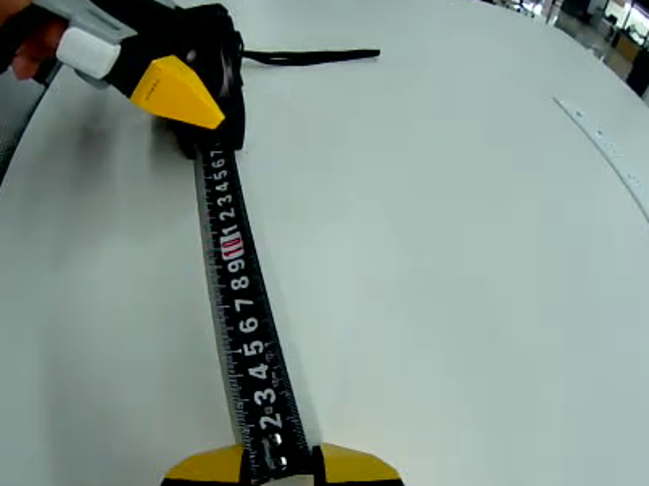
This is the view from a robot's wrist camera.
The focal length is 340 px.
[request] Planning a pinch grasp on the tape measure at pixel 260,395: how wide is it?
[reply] Probably around 1 in.
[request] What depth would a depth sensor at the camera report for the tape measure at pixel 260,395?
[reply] It's roughly 5 in from the lens.
